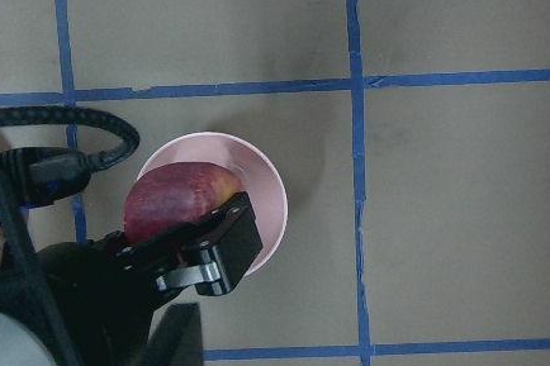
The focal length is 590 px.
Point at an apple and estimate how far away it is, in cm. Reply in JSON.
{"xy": [174, 194], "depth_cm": 36.3}
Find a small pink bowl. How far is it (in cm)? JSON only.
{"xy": [227, 151], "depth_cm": 46.6}
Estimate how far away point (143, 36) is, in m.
0.49
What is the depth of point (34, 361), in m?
0.22
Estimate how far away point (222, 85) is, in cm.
49.8
